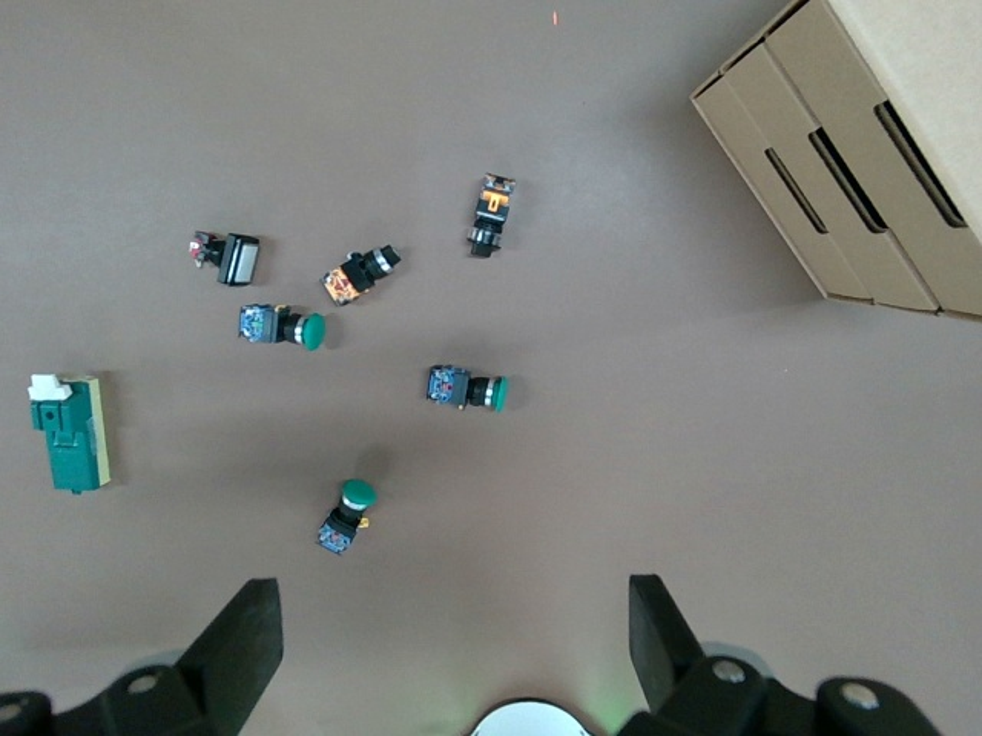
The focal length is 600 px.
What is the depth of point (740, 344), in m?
0.609
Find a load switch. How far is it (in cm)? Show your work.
Pixel: (69, 434)
Edge pixels: (62, 375), (76, 493)
Apparent size = √((76 − 62)² + (493 − 375)²) = 119 px
Real size ≈ 12.8 cm
Distance from the camera = focal length × real size ÷ apparent size = 600 × 12.8 ÷ 119 = 64.5 cm
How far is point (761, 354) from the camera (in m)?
0.611
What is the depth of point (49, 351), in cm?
63.8
